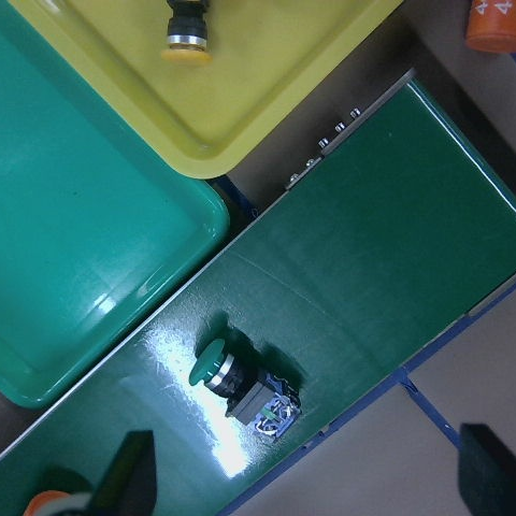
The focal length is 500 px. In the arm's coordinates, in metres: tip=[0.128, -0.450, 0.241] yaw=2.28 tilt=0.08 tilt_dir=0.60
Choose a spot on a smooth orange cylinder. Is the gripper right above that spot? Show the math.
Smooth orange cylinder: at (502, 26)
Where the gripper would land: (287, 294)
Offset right in the image ≈ 0.144 m
Offset up in the image ≈ 0.171 m
Image right, in the arm's axes = (cos(yaw), sin(yaw)) = (cos(2.28), sin(2.28)) = (-0.651, 0.759)
Image up, in the arm's axes = (-sin(yaw), cos(yaw)) = (-0.759, -0.651)
Move = offset right * image right + offset up * image up = 0.144 * (-0.651, 0.759) + 0.171 * (-0.759, -0.651) = (-0.224, -0.002) m
Target = tip + move = (0.128, -0.450) + (-0.224, -0.002) = (-0.096, -0.452) m
Distance to move = sqrt((-0.224)^2 + (-0.002)^2) = 0.224 m
Lined up (within 0.02 m)? 0.224 >= 0.02, so no
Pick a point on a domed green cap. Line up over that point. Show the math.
Domed green cap: at (213, 357)
Where the gripper would land: (287, 294)
Offset right in the image ≈ -0.050 m
Offset up in the image ≈ -0.041 m
Image right, in the arm's axes = (cos(yaw), sin(yaw)) = (cos(2.28), sin(2.28)) = (-0.651, 0.759)
Image up, in the arm's axes = (-sin(yaw), cos(yaw)) = (-0.759, -0.651)
Move = offset right * image right + offset up * image up = -0.050 * (-0.651, 0.759) + (-0.041) * (-0.759, -0.651) = (0.064, -0.011) m
Target = tip + move = (0.128, -0.450) + (0.064, -0.011) = (0.192, -0.461) m
Distance to move = sqrt(0.064^2 + (-0.011)^2) = 0.065 m
Lined up before the move (within 0.02 m)? 0.065 >= 0.02, so no
